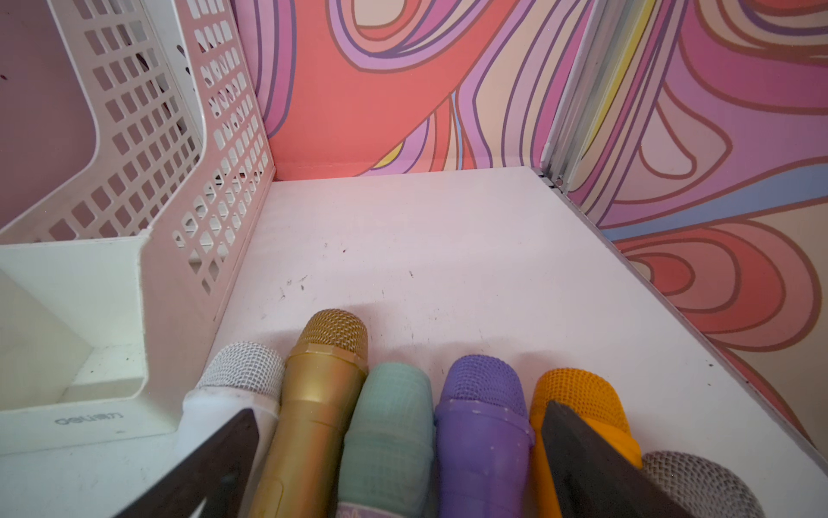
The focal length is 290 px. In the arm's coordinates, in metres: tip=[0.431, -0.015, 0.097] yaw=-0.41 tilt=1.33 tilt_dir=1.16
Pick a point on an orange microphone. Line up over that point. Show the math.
Orange microphone: pixel (573, 387)
Where the gripper would land: (400, 468)
Offset right in the image ≈ 0.088 m
Offset up in the image ≈ 0.035 m
Image right, in the arm's axes = (cos(yaw), sin(yaw)) = (cos(-0.41), sin(-0.41)) = (0.917, -0.399)
Image up, in the arm's axes = (-sin(yaw), cos(yaw)) = (0.399, 0.917)
Move = offset right * image right + offset up * image up = 0.088 * (0.917, -0.399) + 0.035 * (0.399, 0.917) = (0.095, -0.003) m
New position = tip + move = (0.431, -0.015) + (0.095, -0.003) = (0.526, -0.018) m
Length of the move = sqrt(0.095^2 + (-0.003)^2) = 0.095 m
Lined up before moving (within 0.02 m)? 0.095 >= 0.02, so no
